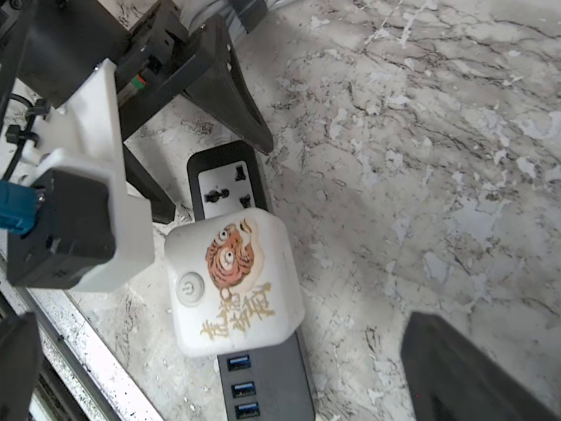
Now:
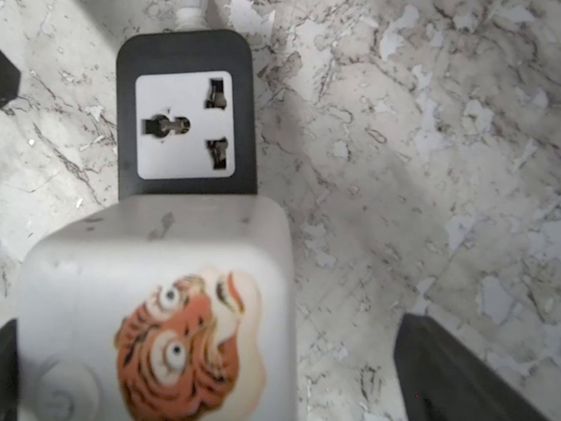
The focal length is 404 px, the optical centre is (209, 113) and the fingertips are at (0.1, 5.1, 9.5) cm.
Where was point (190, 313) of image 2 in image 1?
[232, 238]
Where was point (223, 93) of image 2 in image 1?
[243, 172]
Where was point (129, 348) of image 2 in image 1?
[211, 259]
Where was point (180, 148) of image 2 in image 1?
[226, 204]
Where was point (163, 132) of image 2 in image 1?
[216, 199]
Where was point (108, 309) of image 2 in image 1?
[200, 244]
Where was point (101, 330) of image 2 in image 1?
[199, 257]
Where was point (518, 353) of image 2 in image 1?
[460, 299]
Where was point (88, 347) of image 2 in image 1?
[195, 265]
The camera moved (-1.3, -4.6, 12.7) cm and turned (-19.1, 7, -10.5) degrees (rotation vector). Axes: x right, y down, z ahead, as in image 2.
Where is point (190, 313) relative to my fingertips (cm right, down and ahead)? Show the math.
Same point in image 1: (232, 238)
Lens distortion: small
With the camera's turn undone = (232, 238) rotated by (19.1, -7, 10.5) degrees = (172, 98)
Parallax in y = 98 − 313 = -215 px
Pixels from centre = 98 − 113 = -15 px
Depth = (focal length × move down − pixels from centre × move ahead) / parallax = (404 × (-4.6) − (-15) × 12.7) / (-215) = (-1858.4 − (-190.5)) / (-215) = -1667.9 / (-215) = 7.8 cm
Right of the camera ≈ -0.4 cm
Down from the camera ≈ 3.6 cm
From the fingertips = (right, down, depth) − fingertips = (-0.4, 3.6, 7.8) − (0.1, 5.1, 9.5) = (-0.5, -1.5, -1.7) cm
Is that point where the fingertips would close? no
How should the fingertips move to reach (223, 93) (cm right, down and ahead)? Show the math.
Same point in image 1: (243, 172)
Lens distortion: small, but non-square pixels can throw off triangulation
Depth by eye ≈ 13.7 cm
Right of the camera = (x − centre x) × depth / focal length = (223 − 209) × 13.7 / 404 = 0.5 cm
Down from the camera = (y − centre y) × depth / focal length = (93 − 113) × 13.7 / 404 = -0.7 cm
From the fingertips = (right, down, depth) − fingertips = (0.5, -0.7, 13.7) − (0.1, 5.1, 9.5) = (0.4, -5.8, 4.2) cm
Is that point where the fingertips would close? no
